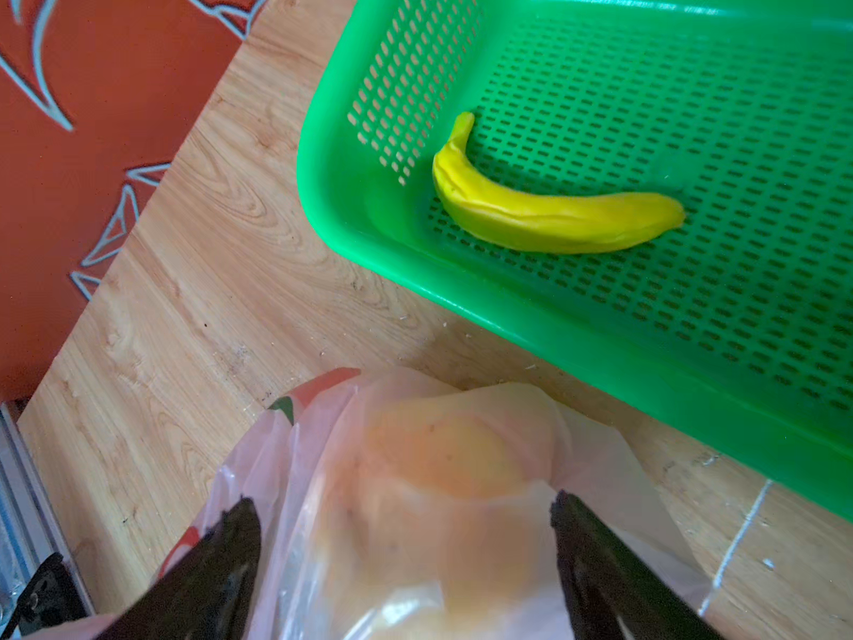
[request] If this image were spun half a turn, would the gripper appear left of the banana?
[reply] no
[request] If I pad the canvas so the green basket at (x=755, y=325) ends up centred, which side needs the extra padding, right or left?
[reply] right
